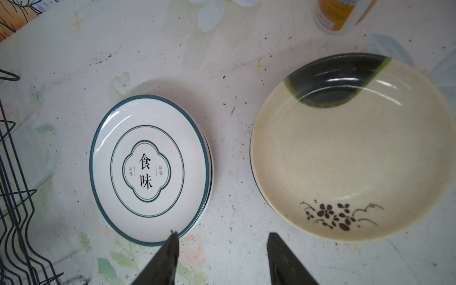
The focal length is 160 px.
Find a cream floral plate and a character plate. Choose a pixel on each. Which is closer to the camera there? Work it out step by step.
Cream floral plate: pixel (350, 153), depth: about 14.9 cm
Character plate: pixel (148, 170), depth: about 21.7 cm
Compare the depths: 14.9 < 21.7
Closer: cream floral plate
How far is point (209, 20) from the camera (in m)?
0.209
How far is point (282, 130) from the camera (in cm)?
16.2
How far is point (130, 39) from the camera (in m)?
0.241
